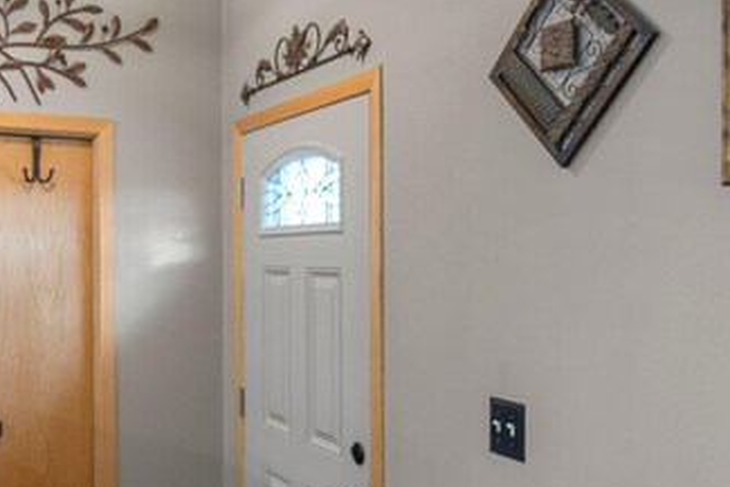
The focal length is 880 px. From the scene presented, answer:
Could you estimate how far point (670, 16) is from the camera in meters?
1.54

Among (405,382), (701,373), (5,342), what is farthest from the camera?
(5,342)

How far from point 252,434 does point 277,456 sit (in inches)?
8.3

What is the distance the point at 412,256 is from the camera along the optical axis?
2.17 metres

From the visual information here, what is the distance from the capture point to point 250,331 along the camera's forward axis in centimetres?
301

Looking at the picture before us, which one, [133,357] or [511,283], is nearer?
[511,283]

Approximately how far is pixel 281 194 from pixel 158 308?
2.23ft

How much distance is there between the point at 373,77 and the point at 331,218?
1.41 feet

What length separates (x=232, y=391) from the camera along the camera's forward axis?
314 centimetres

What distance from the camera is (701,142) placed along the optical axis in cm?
147

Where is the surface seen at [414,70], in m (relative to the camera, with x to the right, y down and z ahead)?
(0.12, -0.42, 2.19)

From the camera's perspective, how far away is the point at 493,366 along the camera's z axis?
1905 millimetres

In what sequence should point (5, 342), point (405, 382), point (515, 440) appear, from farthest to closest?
point (5, 342) → point (405, 382) → point (515, 440)

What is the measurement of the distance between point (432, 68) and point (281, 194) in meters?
0.86

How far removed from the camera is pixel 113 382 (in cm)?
301

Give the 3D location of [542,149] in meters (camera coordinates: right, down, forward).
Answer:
(0.35, -0.19, 1.80)

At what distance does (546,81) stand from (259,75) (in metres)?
1.41

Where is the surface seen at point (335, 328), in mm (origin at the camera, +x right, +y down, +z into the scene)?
(-85, 244, 2488)

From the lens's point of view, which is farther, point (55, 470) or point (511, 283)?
point (55, 470)

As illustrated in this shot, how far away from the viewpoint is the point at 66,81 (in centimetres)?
298

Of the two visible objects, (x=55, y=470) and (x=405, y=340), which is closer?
(x=405, y=340)

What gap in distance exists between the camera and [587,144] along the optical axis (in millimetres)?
1695

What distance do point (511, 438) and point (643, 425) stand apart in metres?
0.35
